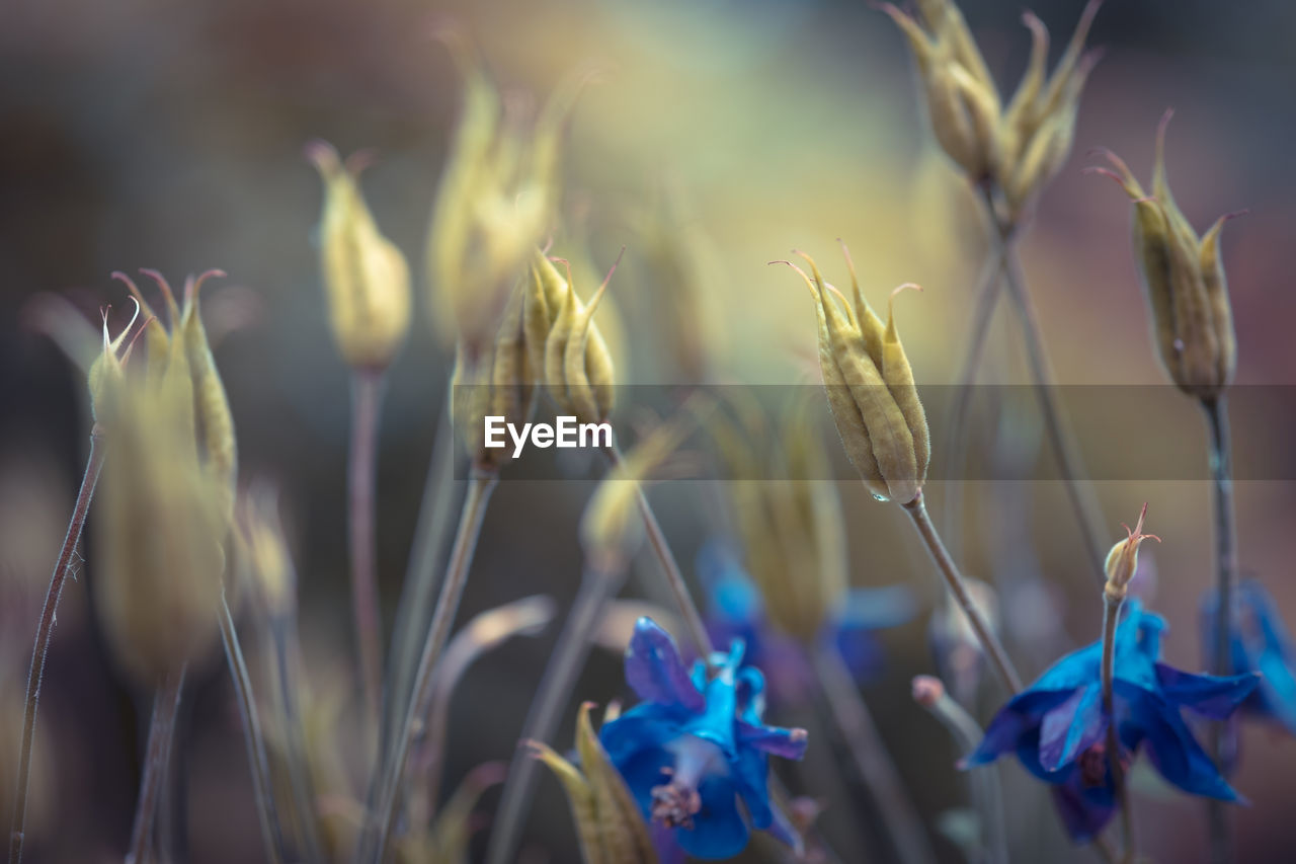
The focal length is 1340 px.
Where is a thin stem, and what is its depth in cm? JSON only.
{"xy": [1045, 389], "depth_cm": 14.4}
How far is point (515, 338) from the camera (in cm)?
13.1
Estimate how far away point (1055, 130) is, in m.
0.143
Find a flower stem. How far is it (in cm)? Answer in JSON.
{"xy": [365, 528], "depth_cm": 15.8}
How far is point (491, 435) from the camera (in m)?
0.129
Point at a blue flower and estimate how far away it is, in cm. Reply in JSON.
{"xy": [1138, 711], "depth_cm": 12.9}
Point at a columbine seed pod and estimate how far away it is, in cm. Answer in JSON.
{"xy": [490, 203], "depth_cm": 15.3}
